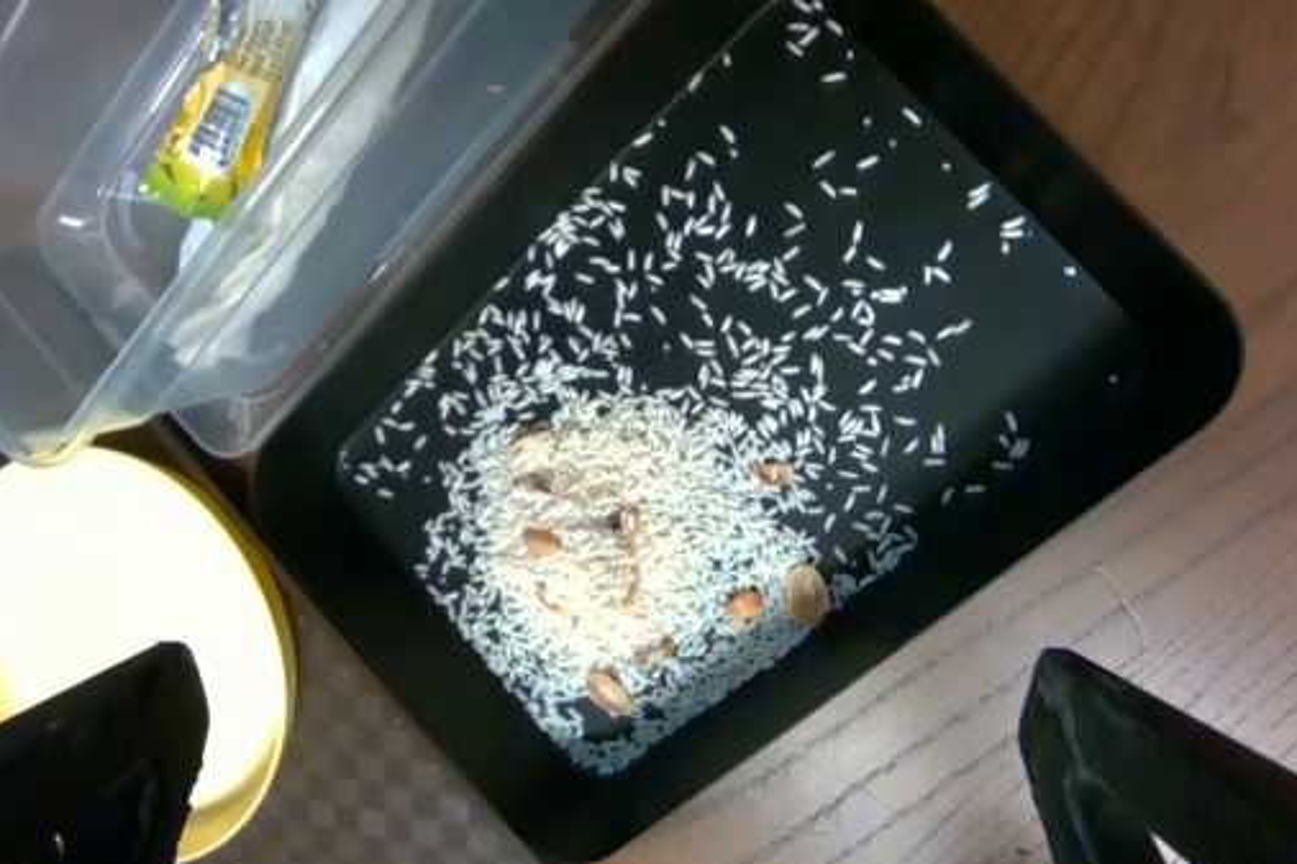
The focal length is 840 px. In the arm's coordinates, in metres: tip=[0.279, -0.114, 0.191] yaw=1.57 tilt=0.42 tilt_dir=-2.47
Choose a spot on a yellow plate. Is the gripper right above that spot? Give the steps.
Yellow plate: pixel (101, 565)
Where the gripper would land: (759, 463)
Error right in the picture ≈ -0.285 m
Error up in the picture ≈ -0.061 m
Picture right, in the arm's axes = (cos(yaw), sin(yaw)) = (cos(1.57), sin(1.57)) = (0.001, 1.000)
Picture up, in the arm's axes = (-sin(yaw), cos(yaw)) = (-1.000, 0.001)
Move = error right · picture right + error up · picture up = -0.285 · (0.001, 1.000) + (-0.061) · (-1.000, 0.001) = (0.061, -0.285) m
Goal = tip + move = (0.279, -0.114) + (0.061, -0.285) = (0.340, -0.399) m
Length of the move = √(0.061² + (-0.285)²) = 0.291 m
Lined up (within 0.02 m)? 0.291 ≥ 0.02, so no
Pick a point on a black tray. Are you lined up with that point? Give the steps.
Black tray: pixel (578, 814)
Where the gripper would land: (759, 463)
Error right in the picture ≈ -0.063 m
Error up in the picture ≈ -0.137 m
Picture right, in the arm's axes = (cos(yaw), sin(yaw)) = (cos(1.57), sin(1.57)) = (0.001, 1.000)
Picture up, in the arm's axes = (-sin(yaw), cos(yaw)) = (-1.000, 0.001)
Move = error right · picture right + error up · picture up = -0.063 · (0.001, 1.000) + (-0.137) · (-1.000, 0.001) = (0.137, -0.063) m
Goal = tip + move = (0.279, -0.114) + (0.137, -0.063) = (0.416, -0.177) m
Length of the move = √(0.137² + (-0.063)²) = 0.151 m
Lined up (within 0.02 m)? 0.151 ≥ 0.02, so no
